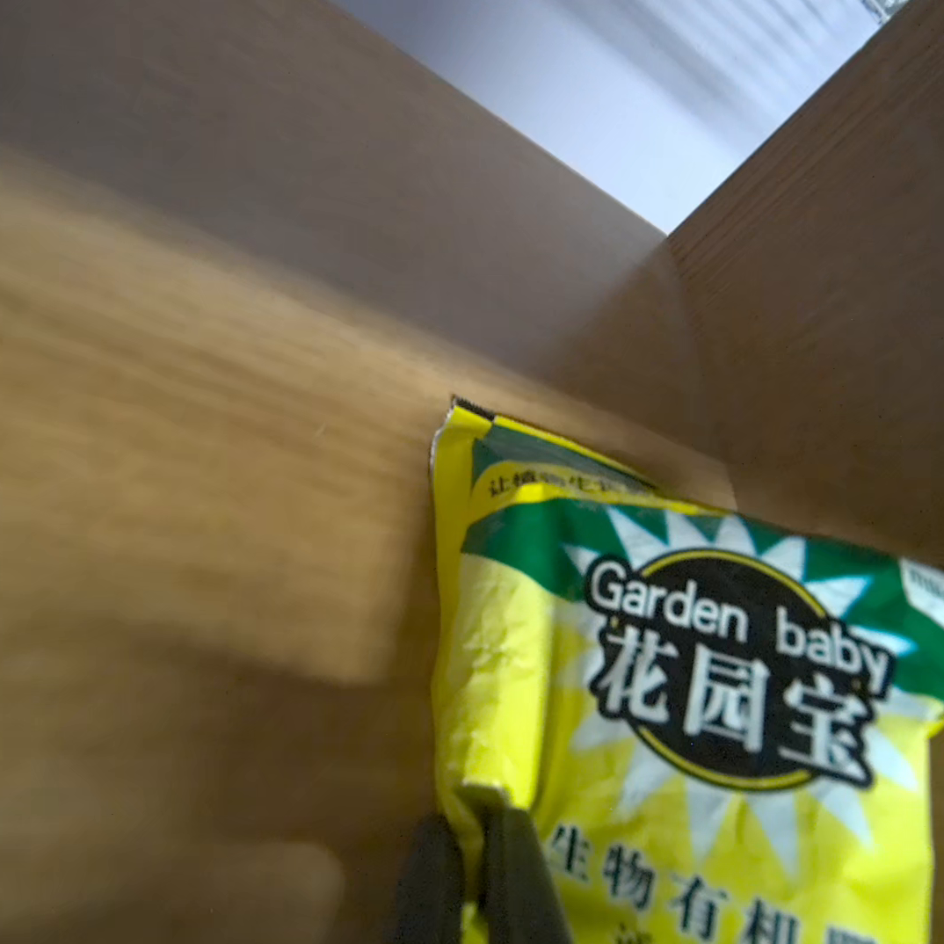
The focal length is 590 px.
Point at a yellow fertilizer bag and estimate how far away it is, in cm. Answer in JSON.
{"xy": [701, 675], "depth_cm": 9.4}
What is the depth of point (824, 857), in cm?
8.3
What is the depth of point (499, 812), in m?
0.09
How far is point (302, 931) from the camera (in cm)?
8.5
